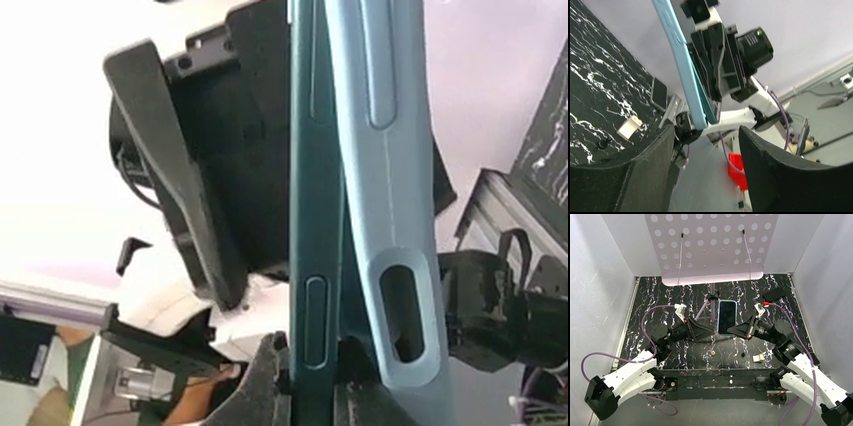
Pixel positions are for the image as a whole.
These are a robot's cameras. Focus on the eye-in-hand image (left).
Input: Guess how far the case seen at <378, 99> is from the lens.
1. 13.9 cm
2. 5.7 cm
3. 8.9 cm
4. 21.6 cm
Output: 3. 8.9 cm
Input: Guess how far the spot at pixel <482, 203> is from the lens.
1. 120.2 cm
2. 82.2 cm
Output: 2. 82.2 cm
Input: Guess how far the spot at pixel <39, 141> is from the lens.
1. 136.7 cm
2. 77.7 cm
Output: 2. 77.7 cm
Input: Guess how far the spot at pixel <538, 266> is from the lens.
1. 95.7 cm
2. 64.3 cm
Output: 2. 64.3 cm
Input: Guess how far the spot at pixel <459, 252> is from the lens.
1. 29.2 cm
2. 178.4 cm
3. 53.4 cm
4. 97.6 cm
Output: 3. 53.4 cm
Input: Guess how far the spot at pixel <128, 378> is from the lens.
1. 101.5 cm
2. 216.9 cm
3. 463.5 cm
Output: 1. 101.5 cm
